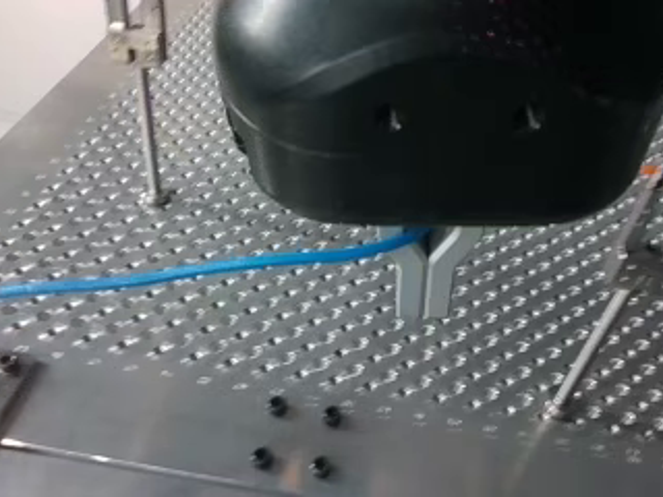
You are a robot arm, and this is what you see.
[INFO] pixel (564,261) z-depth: 44.9 centimeters.
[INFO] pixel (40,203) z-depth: 44.6 centimeters.
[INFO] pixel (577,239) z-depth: 47.0 centimeters.
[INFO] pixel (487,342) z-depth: 38.9 centimeters.
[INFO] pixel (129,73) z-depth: 58.8 centimeters.
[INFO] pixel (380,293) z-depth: 40.9 centimeters.
